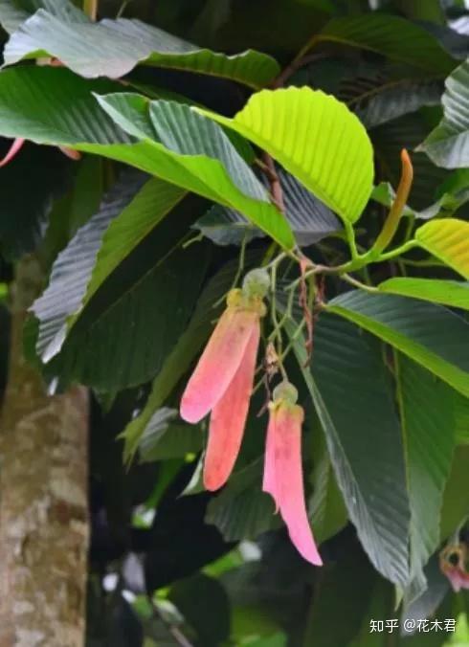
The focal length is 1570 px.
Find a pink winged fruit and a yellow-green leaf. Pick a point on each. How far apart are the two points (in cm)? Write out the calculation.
Pink winged fruit: pixel (227, 378), depth ≈ 104.7 cm
Yellow-green leaf: pixel (311, 143), depth ≈ 103.0 cm
Difference in the image plane ≈ 16.5 cm
Depth difference = 104.7 - 103.0 = 1.7 cm
Distance = √(difference in the image plane² + depth difference²) = √(16.5² + 1.7²) = 16.6 cm
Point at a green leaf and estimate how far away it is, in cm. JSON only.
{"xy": [362, 437], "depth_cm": 124.7}
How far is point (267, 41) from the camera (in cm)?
151.1
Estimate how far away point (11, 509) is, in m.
1.588
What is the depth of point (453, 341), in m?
1.190
